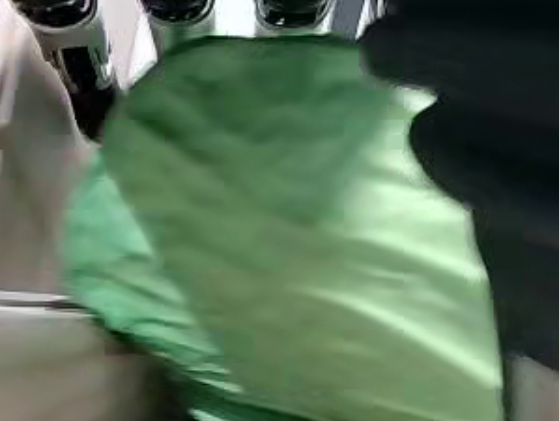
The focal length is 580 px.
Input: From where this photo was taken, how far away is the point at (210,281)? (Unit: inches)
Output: 4.4 in.
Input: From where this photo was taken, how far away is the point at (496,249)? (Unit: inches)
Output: 2.6 in.
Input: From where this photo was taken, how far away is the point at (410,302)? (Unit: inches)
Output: 4.1 in.
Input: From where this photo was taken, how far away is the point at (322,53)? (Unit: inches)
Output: 4.6 in.
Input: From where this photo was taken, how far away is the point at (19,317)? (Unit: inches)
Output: 3.5 in.
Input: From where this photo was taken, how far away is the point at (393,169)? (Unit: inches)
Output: 4.3 in.
